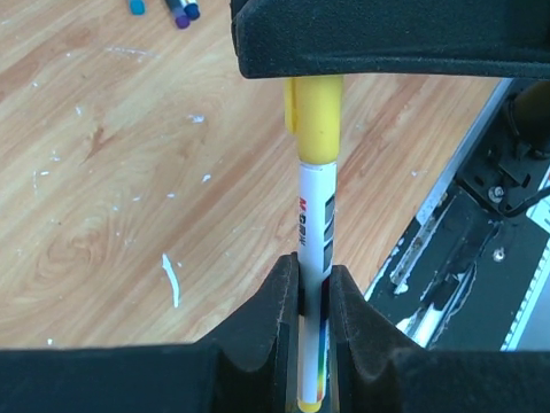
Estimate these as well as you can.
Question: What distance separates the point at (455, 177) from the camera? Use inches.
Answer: Its depth is about 14.3 in.

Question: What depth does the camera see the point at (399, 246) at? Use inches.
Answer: That's 13.2 in.

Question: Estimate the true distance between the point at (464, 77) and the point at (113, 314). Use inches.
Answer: Roughly 13.7 in.

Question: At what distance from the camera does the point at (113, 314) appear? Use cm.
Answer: Approximately 27.3 cm.

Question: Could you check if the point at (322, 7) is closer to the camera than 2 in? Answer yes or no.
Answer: No

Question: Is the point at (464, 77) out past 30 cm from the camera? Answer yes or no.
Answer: Yes

